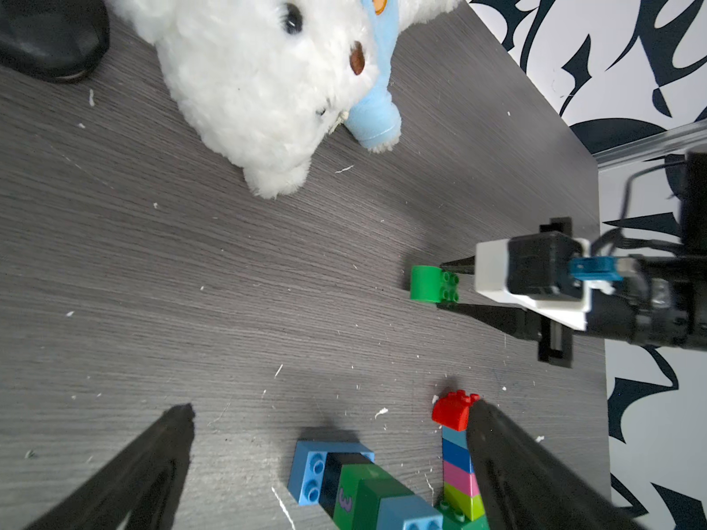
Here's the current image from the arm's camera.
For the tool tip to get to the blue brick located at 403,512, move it 42 mm right, 105 mm down and 24 mm forward.
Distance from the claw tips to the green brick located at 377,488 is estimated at 124 mm.
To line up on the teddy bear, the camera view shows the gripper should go up.
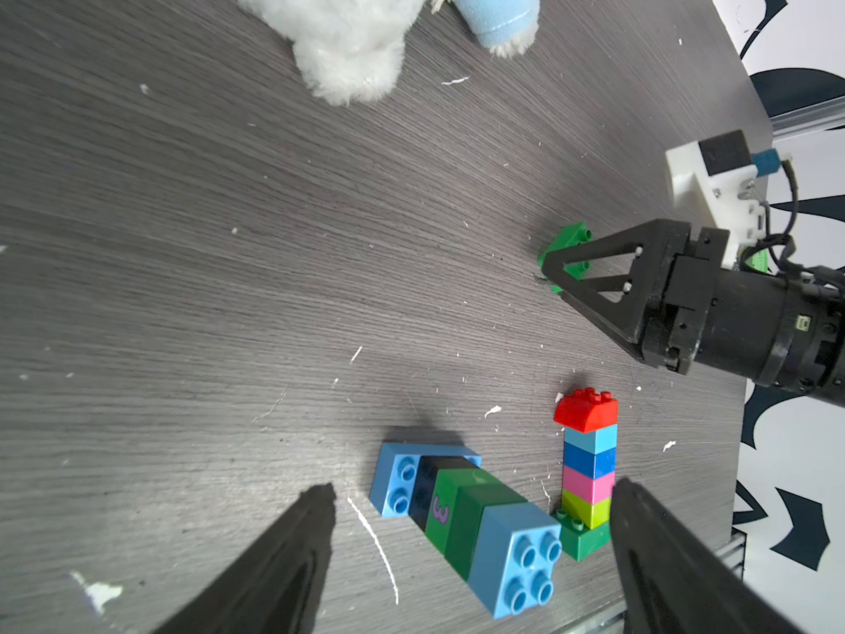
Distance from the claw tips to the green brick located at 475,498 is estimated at 79 mm.
